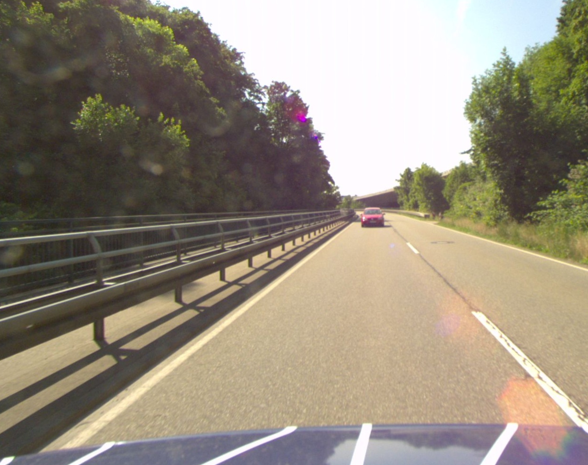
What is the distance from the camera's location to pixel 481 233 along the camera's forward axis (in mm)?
20836

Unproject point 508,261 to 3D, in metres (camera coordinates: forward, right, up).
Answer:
(11.39, 6.17, -0.85)

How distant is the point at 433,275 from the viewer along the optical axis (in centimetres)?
986

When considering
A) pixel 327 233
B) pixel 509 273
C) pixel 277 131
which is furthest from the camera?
pixel 277 131

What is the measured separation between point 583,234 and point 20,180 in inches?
1030

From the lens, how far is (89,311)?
523cm

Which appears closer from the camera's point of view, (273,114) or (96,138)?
(96,138)

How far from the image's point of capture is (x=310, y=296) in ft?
27.3

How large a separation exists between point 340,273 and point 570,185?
9595 mm

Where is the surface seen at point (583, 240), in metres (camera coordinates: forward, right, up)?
(11.48, 8.67, -0.25)

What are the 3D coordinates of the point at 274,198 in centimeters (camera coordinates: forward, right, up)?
(5098, -161, 406)

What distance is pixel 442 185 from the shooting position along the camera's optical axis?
2633 inches

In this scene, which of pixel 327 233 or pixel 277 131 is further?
pixel 277 131

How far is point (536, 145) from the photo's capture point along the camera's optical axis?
1817 centimetres

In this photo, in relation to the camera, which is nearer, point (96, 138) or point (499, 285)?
point (499, 285)

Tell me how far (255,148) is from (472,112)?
38335mm

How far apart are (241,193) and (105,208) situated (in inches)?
866

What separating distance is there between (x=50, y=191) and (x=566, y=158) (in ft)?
87.6

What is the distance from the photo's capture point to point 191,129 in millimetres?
30352

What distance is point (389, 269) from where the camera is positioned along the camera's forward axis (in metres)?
11.0

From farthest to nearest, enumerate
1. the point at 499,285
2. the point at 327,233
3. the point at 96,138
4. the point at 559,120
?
the point at 327,233 > the point at 96,138 > the point at 559,120 > the point at 499,285

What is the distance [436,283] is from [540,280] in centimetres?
221

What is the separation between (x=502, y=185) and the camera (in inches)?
732
